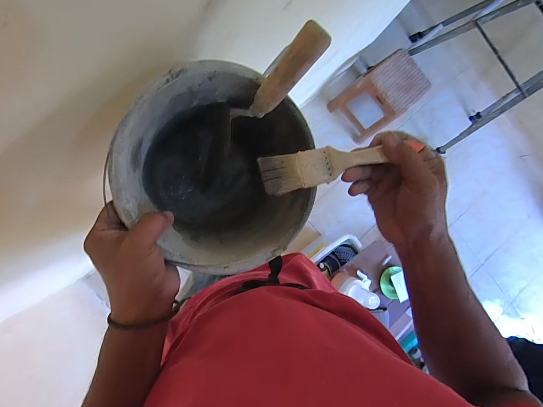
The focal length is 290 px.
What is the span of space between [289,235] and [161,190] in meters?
0.220

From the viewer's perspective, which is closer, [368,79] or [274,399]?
[274,399]

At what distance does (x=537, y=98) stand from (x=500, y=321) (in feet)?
5.371

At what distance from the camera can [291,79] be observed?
0.332 meters

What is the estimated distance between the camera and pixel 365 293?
1.236m

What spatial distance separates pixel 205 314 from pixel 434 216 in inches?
11.22

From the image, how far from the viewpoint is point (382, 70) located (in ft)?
4.962

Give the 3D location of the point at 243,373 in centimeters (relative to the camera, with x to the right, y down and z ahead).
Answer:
(-2.3, 14.1, 23.9)

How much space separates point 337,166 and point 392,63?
4.967 ft

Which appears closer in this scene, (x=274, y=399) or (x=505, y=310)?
(x=274, y=399)

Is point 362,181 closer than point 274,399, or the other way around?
point 274,399

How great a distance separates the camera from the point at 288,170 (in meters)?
0.294

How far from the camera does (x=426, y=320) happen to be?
34.5cm

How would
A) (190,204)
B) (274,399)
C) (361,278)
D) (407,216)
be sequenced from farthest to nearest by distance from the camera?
(361,278) > (190,204) > (407,216) > (274,399)

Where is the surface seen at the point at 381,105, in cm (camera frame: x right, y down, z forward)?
(58.7, -52.5, 154.2)

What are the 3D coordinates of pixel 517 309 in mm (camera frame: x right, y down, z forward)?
(1738, 749, 2038)

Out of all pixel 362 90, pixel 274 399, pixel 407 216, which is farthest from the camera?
pixel 362 90

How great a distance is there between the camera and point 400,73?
1.528 meters

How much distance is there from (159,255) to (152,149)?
217 millimetres

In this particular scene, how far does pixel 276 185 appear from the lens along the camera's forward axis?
295 mm

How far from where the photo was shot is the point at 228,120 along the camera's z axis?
1.573ft

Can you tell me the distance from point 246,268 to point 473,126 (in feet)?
6.201

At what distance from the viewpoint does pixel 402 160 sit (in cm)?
29.6
